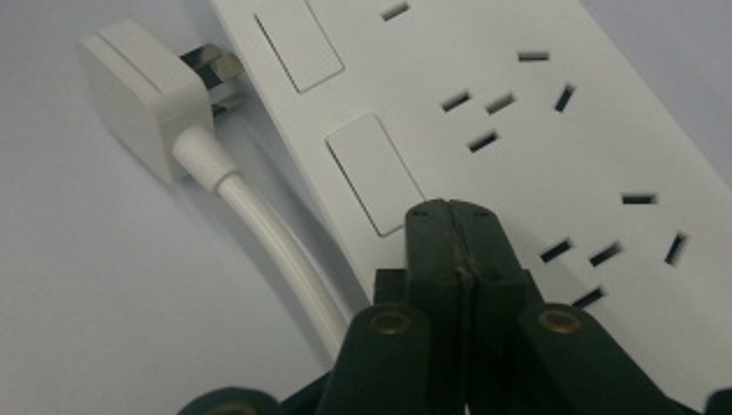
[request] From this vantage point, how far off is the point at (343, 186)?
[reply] 12.3 cm
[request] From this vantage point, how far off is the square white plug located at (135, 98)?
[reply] 12.6 cm
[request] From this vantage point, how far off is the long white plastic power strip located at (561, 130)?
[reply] 11.9 cm
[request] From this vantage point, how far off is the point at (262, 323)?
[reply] 14.1 cm
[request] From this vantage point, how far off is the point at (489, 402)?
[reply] 7.5 cm
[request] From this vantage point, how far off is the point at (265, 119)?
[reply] 15.8 cm
